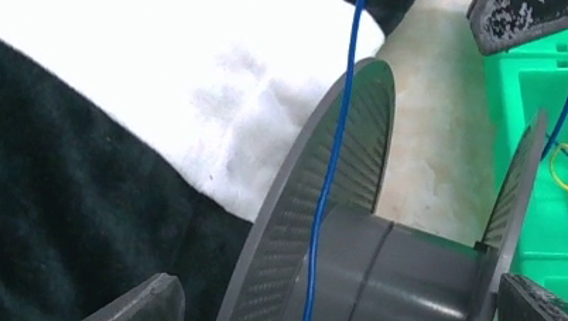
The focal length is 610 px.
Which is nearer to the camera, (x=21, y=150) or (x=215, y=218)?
(x=21, y=150)

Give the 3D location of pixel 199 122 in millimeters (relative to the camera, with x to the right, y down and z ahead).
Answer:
(-36, -16, 274)

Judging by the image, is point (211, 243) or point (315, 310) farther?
point (211, 243)

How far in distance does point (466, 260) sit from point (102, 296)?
135 mm

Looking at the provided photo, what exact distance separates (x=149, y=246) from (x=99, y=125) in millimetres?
49

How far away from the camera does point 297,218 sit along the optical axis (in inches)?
7.61

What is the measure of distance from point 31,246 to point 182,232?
2.34 inches

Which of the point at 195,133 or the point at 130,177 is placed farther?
the point at 195,133

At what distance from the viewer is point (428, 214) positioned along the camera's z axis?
0.378 meters

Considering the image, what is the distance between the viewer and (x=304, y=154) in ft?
0.606

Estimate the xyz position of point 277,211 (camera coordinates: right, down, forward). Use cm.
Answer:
(-0.2, 1.5, 17.6)

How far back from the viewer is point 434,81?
432 mm

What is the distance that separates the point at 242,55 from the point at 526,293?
0.663 ft

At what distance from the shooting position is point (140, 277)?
0.231 m

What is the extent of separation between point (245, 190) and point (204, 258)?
4.7 centimetres

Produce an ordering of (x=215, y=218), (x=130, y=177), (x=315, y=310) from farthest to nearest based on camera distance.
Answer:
(x=215, y=218)
(x=130, y=177)
(x=315, y=310)

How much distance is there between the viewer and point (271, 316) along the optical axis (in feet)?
0.654

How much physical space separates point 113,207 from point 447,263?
0.127 m

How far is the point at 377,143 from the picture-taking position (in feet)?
0.913

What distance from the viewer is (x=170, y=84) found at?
0.264m

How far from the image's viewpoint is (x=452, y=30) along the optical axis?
17.94 inches

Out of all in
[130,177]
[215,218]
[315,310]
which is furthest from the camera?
[215,218]

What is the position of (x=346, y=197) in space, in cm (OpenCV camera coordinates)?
(2.6, 1.6, 25.3)
